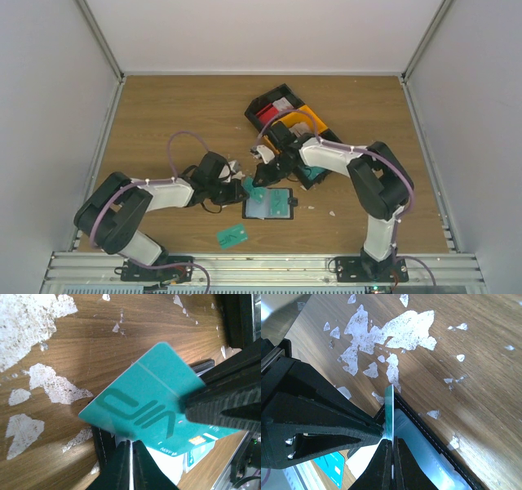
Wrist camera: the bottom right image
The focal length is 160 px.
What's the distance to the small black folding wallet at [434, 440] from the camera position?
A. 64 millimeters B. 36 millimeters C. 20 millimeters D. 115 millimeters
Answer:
D
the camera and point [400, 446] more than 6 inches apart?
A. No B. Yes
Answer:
A
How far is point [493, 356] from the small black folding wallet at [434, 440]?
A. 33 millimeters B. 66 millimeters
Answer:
B
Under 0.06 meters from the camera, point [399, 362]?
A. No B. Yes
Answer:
A
